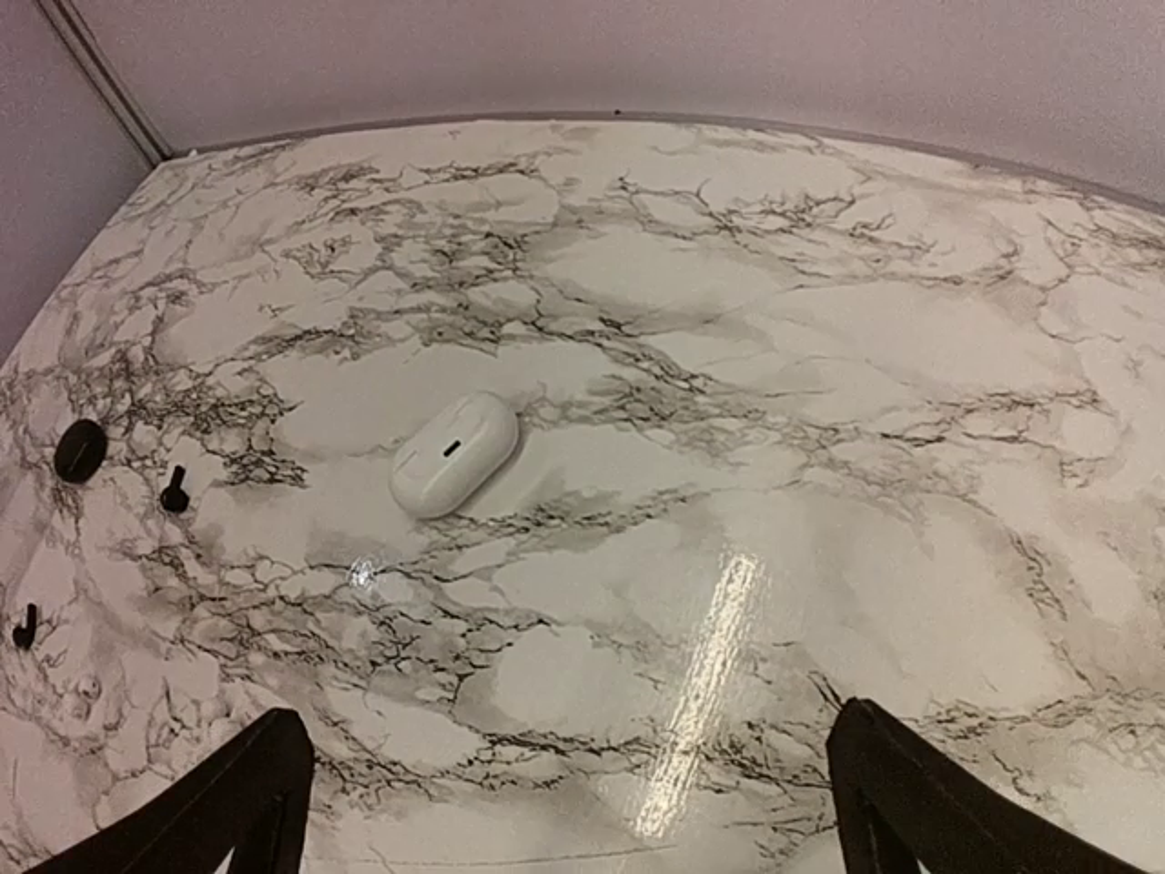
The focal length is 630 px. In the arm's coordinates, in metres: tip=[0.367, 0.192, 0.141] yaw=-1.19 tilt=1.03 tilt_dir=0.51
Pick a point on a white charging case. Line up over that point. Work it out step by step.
White charging case: at (466, 441)
Going straight down, the gripper lands at: (647, 770)
Error right in the picture ≈ -0.069 m
Error up in the picture ≈ 0.137 m
Picture right, in the arm's axes = (cos(yaw), sin(yaw)) = (cos(-1.19), sin(-1.19)) = (0.372, -0.928)
Picture up, in the arm's axes = (-sin(yaw), cos(yaw)) = (0.928, 0.372)
Move = error right × picture right + error up × picture up = -0.069 × (0.372, -0.928) + 0.137 × (0.928, 0.372) = (0.101, 0.115) m
Goal = tip + move = (0.367, 0.192) + (0.101, 0.115) = (0.468, 0.307) m
Length of the move = √(0.101² + 0.115²) = 0.153 m
Already lined up (within 0.02 m)? 0.153 ≥ 0.02, so no
